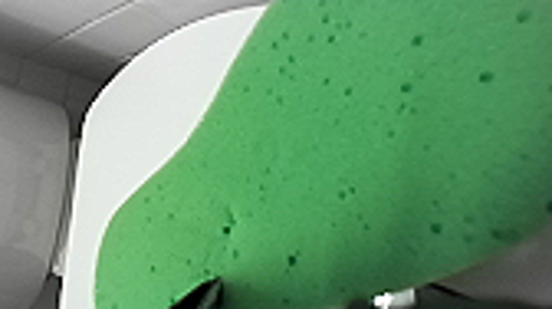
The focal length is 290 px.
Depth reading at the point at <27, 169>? Measured from the camera, the point at <27, 169> is 33.7 cm away.
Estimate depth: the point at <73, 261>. The point at <73, 261> sits 33.2 cm from the camera.
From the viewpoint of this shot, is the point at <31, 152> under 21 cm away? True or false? False
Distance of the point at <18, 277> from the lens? The distance from the camera to the point at <18, 277> is 32.6 cm.
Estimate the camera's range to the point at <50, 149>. Looking through the camera, the point at <50, 149> is about 35.4 cm away.
